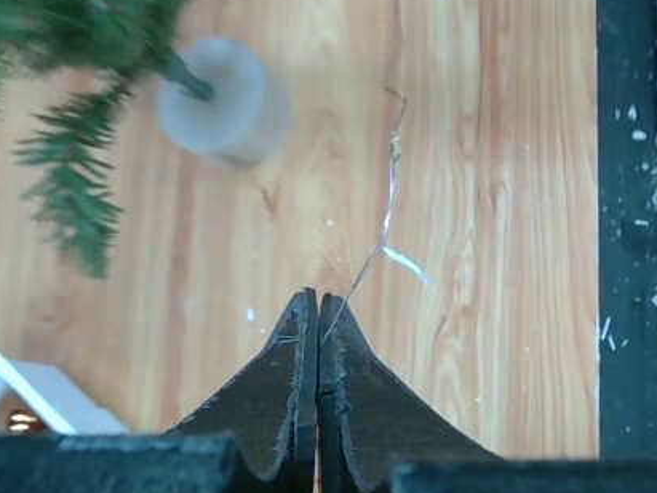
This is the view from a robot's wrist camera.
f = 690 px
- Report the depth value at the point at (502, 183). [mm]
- The point at (502, 183) sits about 415 mm away.
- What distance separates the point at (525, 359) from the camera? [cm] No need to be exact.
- The point at (525, 359) sits about 40 cm away.
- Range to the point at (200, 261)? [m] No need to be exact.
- It's about 0.47 m away.
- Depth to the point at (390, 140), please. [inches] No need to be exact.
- Approximately 17 in.
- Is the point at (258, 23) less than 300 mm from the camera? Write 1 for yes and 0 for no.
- 0
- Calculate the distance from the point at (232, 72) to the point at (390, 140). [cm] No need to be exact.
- That's roughly 11 cm.
